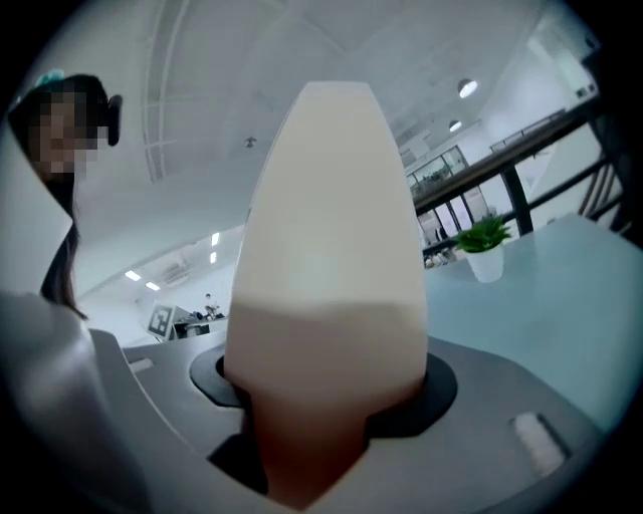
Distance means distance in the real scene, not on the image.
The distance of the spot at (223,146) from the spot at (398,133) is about four hundred seventy-two centimetres.
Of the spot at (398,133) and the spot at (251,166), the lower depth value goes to the spot at (251,166).
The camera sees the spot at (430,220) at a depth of five hundred forty-six centimetres.
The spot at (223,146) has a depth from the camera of one hundred ninety-three centimetres.
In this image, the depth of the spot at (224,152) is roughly two hundred five centimetres.
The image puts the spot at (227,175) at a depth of two hundred twenty-four centimetres.
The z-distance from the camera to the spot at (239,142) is two hundred four centimetres.
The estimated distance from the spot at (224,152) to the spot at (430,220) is seven hundred ten centimetres.
